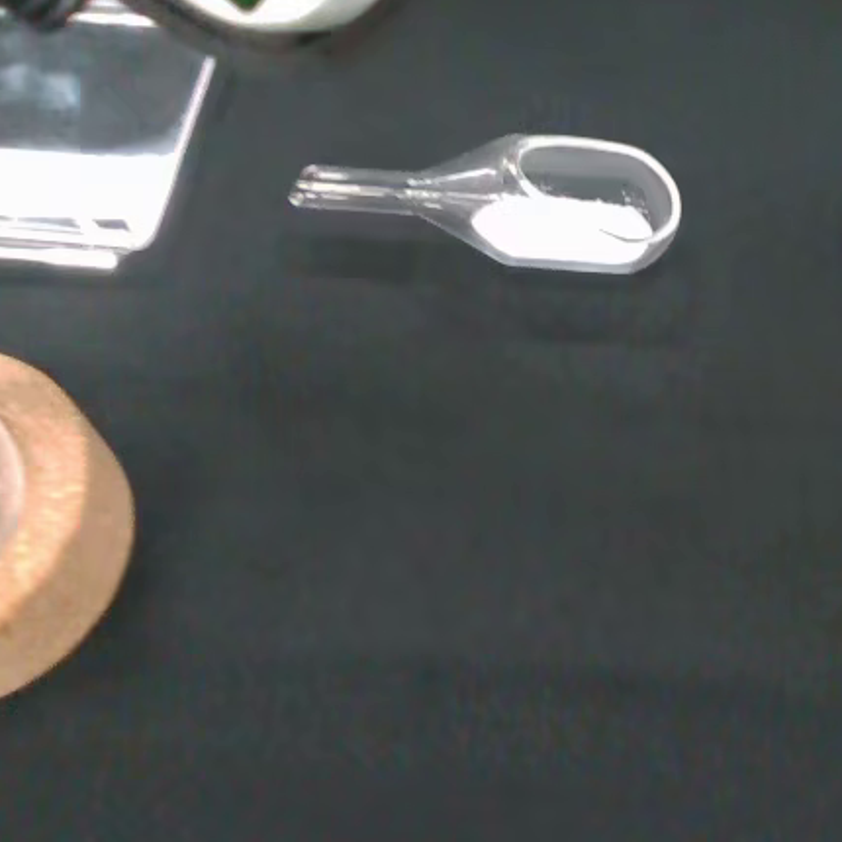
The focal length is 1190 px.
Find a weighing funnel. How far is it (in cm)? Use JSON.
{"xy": [541, 214], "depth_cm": 33.4}
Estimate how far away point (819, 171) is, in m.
0.344
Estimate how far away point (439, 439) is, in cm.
30.2
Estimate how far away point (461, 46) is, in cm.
37.0
